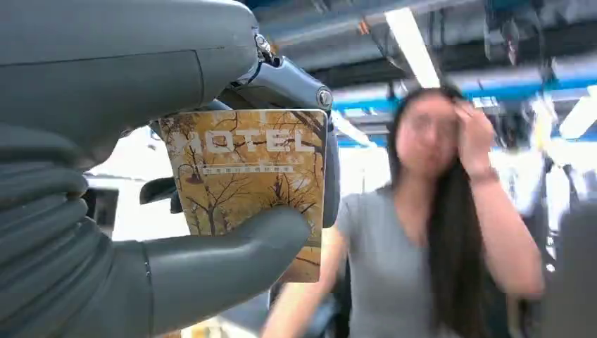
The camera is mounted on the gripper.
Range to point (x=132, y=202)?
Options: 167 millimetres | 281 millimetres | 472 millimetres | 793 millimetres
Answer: 472 millimetres
